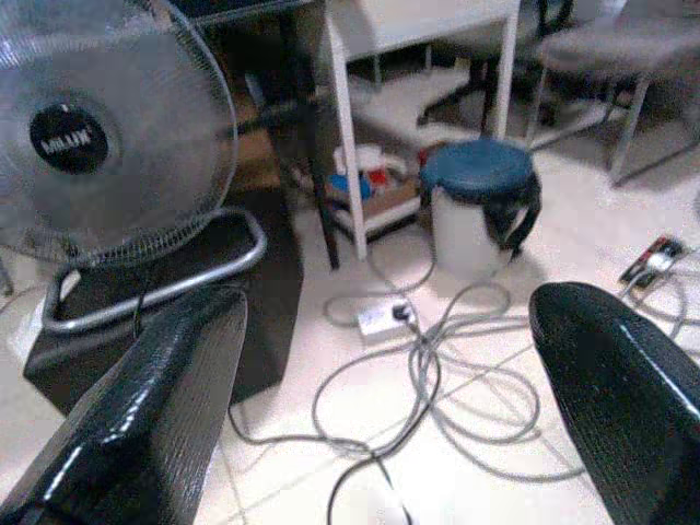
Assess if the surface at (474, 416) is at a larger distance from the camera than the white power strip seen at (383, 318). No.
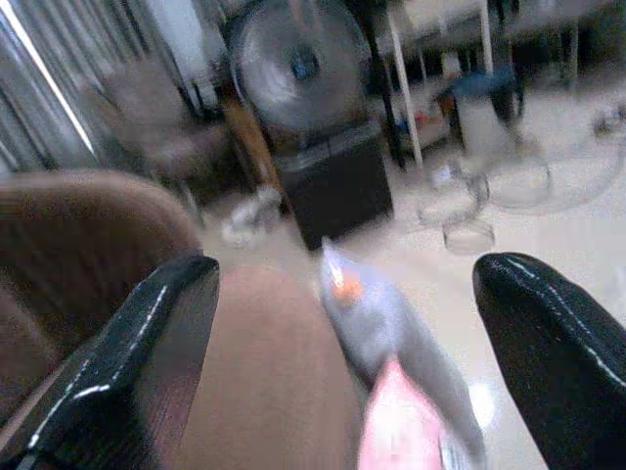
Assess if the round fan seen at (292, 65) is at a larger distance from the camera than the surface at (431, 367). Yes.
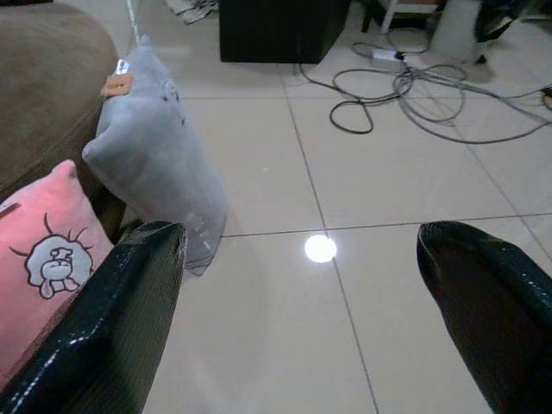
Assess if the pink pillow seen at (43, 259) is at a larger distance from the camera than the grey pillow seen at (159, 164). No.
